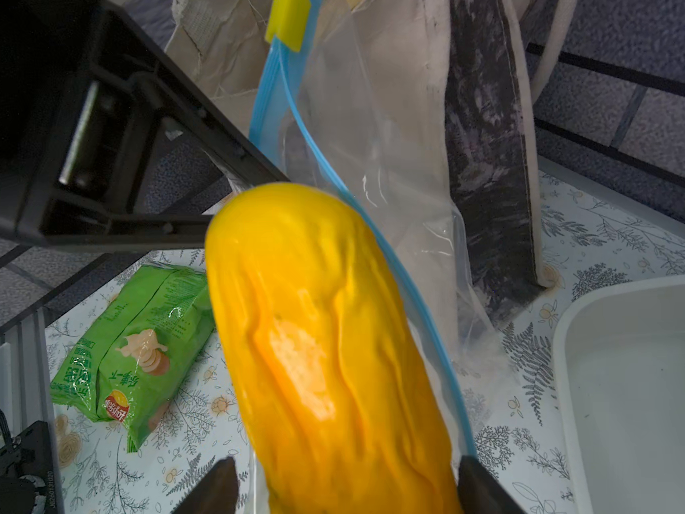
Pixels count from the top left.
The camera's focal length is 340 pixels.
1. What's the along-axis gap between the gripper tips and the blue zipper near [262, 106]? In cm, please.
6.9
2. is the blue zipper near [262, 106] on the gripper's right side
nope
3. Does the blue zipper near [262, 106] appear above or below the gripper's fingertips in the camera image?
above
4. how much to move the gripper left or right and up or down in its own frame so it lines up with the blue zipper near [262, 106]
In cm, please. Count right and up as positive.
[-2.9, 8.7]
